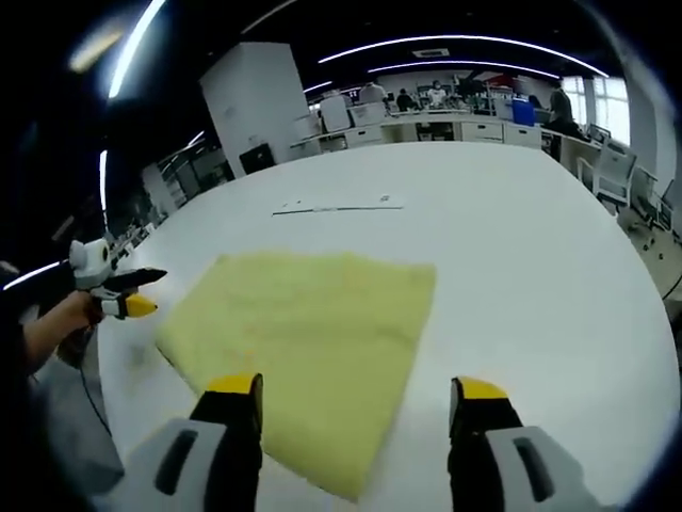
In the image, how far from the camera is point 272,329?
8.42 inches

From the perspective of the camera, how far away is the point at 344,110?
6.157 ft

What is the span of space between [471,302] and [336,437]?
0.16m

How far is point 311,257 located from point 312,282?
0.174 ft

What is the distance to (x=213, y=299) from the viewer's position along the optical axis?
282mm

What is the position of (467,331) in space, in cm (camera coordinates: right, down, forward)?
(9.6, 4.9, 16.5)

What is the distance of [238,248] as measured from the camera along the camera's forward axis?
0.40 m

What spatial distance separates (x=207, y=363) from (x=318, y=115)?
2.74 m

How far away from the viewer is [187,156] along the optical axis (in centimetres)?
408.4

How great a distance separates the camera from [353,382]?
15.4 cm

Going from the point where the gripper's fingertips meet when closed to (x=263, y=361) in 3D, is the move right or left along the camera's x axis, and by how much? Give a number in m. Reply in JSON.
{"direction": "left", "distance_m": 0.092}

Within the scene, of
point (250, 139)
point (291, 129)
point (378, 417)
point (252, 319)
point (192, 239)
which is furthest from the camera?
point (291, 129)

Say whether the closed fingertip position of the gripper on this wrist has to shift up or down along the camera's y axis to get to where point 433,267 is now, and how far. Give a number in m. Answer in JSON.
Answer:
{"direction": "up", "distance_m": 0.061}

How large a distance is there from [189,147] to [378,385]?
661.4 centimetres

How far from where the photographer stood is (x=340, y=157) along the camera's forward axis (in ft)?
2.67

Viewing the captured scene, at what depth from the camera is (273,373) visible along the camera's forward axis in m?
0.17

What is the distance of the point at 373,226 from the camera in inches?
12.91

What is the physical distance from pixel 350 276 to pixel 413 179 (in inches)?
12.42

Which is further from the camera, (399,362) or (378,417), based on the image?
(399,362)

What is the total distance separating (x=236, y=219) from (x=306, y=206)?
0.803ft

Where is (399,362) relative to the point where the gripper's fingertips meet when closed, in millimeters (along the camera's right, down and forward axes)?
(25, 13, 32)

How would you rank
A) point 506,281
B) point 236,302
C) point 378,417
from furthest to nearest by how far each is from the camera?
point 236,302, point 506,281, point 378,417

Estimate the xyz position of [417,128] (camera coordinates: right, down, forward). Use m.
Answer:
(1.359, -2.994, 3.827)

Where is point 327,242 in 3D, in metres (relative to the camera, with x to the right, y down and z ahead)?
(-0.035, -0.044, 0.323)

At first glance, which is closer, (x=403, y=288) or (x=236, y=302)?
(x=403, y=288)

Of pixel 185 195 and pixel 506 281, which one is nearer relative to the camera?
pixel 506 281

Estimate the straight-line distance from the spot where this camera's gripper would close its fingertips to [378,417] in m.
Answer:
0.04
